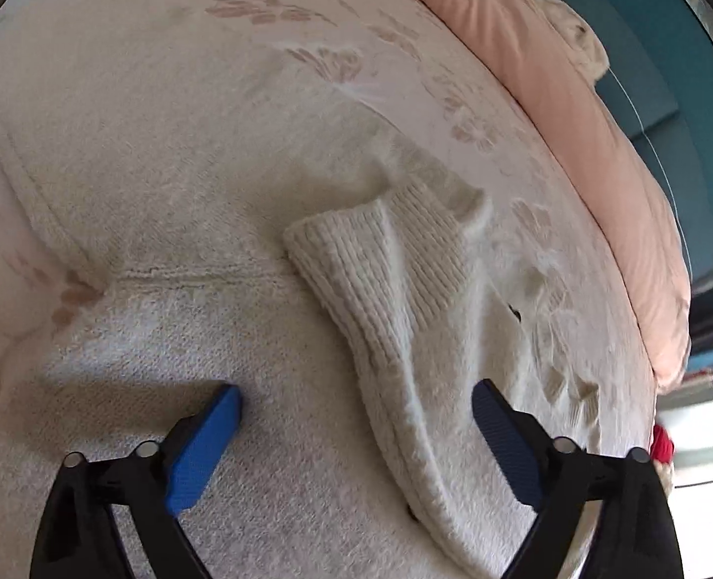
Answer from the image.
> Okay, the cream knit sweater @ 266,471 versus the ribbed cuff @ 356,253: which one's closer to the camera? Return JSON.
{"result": "cream knit sweater"}
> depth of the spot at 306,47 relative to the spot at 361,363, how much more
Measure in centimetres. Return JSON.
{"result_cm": 5.3}
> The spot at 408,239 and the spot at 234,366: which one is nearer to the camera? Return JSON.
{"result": "spot at 234,366"}
